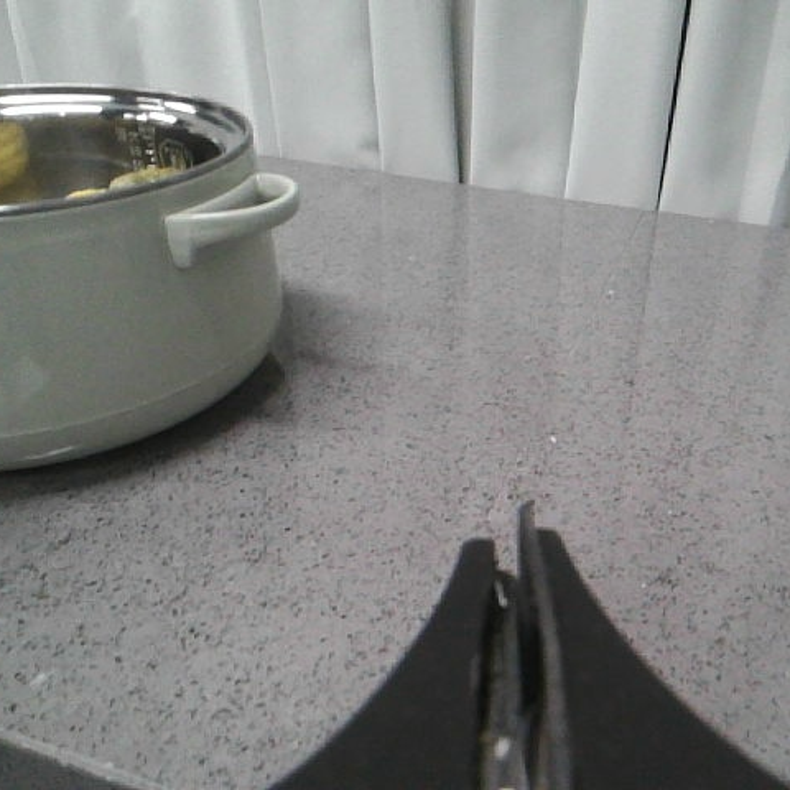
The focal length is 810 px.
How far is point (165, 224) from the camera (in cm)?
35.7
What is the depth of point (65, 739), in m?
0.272
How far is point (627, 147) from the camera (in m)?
0.761
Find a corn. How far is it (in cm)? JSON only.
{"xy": [0, 139], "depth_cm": 48.7}
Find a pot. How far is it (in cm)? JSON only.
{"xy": [129, 297], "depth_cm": 35.9}
